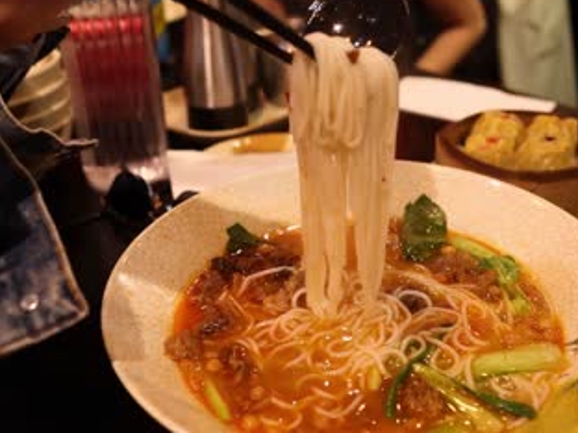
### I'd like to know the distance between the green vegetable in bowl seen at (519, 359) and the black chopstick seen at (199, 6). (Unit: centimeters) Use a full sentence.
The actual distance between the green vegetable in bowl seen at (519, 359) and the black chopstick seen at (199, 6) is close to 24.9 centimetres.

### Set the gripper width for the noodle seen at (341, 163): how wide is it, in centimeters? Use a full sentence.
To grasp the noodle seen at (341, 163), the gripper must open about 4.9 centimetres.

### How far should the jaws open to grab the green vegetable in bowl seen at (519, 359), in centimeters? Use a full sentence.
The green vegetable in bowl seen at (519, 359) is approximately 1.4 centimetres in width.

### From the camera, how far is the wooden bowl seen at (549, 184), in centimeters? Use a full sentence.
The wooden bowl seen at (549, 184) is at a depth of 69.9 centimetres.

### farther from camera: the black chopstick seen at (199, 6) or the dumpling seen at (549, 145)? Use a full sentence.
In this photo, of the black chopstick seen at (199, 6) and the dumpling seen at (549, 145), the more distant one is the dumpling.

